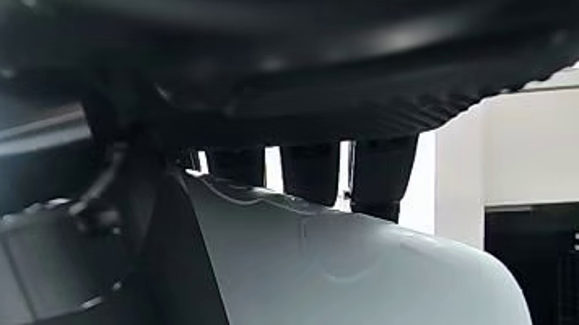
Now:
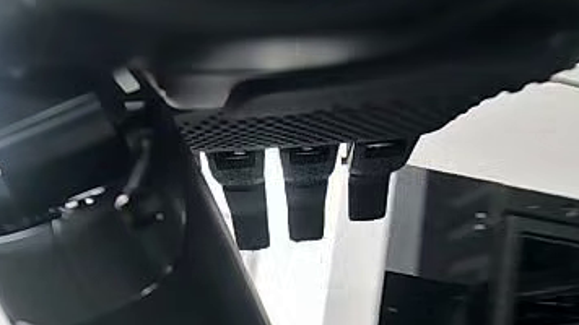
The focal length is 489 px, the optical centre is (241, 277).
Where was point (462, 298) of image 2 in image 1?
[567, 316]
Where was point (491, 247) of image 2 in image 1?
out of view
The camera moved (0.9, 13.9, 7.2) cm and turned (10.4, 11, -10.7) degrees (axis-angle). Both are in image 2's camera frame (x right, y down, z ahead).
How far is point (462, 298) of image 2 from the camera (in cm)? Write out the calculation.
Same point in image 1: (567, 316)
Lens distortion: small
Without the rotation = (567, 316) rotated by (-10.4, -11, 10.7) degrees = (436, 448)
Shift in y = 448 - 298 = 150 px
Pixels from centre = 448 - 277 = 171 px
Depth = (focal length * move down - pixels from centre * move ahead) / shift = (489 * 13.9 - 171 * 7.2) / 150 = (6797.1 - 1231.2) / 150 = 5565.9 / 150 = 37.1 cm
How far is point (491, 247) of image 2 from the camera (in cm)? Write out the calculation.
Same point in image 1: out of view, so can't triangulate
Estimated depth: about 37.7 cm
